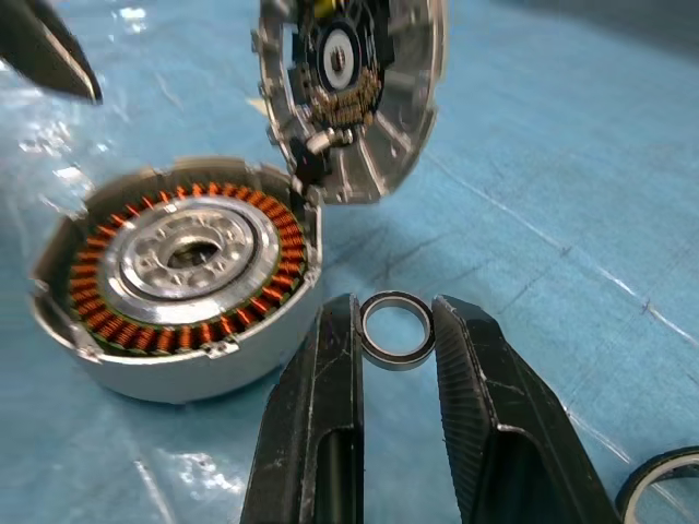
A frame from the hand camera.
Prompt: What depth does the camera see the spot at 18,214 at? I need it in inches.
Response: Depth: 7.8 in.

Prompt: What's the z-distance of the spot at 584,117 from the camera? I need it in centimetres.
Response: 26.1 cm or so.

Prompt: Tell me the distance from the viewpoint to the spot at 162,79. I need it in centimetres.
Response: It's roughly 28.8 cm from the lens.

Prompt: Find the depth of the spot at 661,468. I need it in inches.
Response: About 4.9 in from the camera.

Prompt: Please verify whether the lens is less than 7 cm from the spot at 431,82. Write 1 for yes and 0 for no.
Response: 0

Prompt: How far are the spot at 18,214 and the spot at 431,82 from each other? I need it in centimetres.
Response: Around 19.9 cm, point to point.

